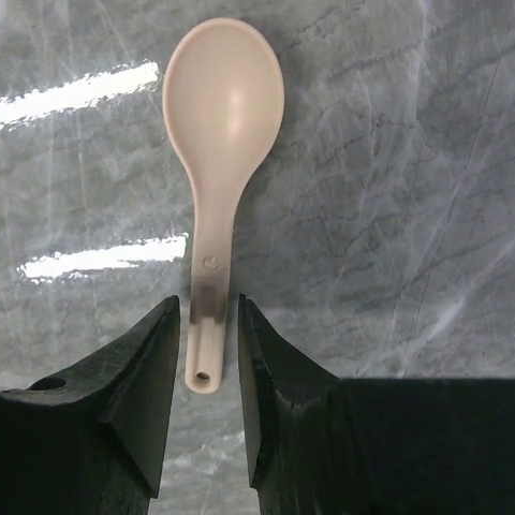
**Question:** The gripper tips — how far from the beige spoon seen at [224, 96]?
**Answer:** around 2.8 inches

